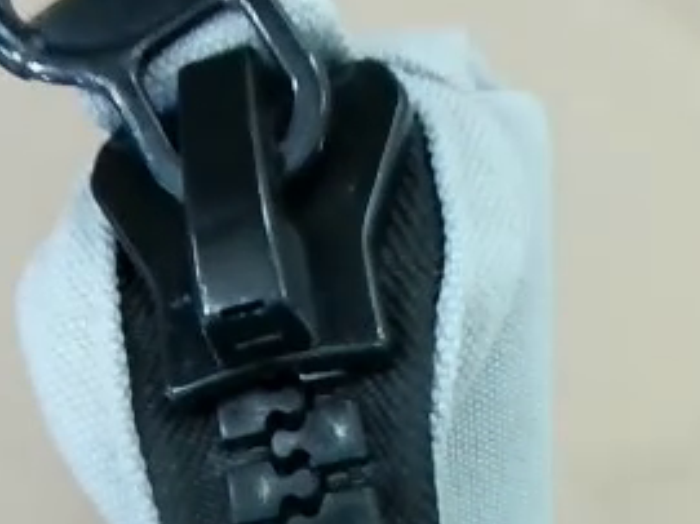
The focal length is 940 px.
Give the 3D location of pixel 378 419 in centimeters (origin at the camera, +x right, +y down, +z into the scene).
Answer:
(0.3, 1.5, 8.7)

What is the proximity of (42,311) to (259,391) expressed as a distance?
29 mm

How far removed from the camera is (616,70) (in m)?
0.338

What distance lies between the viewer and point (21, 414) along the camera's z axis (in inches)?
13.88

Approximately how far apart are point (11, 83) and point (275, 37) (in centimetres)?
27.5

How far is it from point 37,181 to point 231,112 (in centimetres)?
27.6

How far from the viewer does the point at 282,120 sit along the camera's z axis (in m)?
0.097

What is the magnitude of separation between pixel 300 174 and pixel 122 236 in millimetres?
19

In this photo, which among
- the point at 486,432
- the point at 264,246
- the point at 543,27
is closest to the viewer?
the point at 264,246

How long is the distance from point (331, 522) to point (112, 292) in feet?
0.108

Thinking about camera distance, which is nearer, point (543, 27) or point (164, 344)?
point (164, 344)

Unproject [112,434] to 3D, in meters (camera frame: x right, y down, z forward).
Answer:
(-0.024, 0.017, 0.092)

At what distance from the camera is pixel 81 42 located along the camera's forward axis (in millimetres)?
99

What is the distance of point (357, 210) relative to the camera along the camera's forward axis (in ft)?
0.304

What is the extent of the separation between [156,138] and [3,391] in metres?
0.289

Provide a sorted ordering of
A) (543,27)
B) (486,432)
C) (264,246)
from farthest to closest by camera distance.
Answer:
1. (543,27)
2. (486,432)
3. (264,246)

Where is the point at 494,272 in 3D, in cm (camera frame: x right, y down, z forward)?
(1.6, 0.1, 10.1)

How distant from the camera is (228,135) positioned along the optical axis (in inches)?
3.54

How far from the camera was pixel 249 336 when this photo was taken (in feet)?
0.278

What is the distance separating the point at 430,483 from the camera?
0.087 metres

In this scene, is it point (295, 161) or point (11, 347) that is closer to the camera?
point (295, 161)

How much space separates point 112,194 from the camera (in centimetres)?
9.7
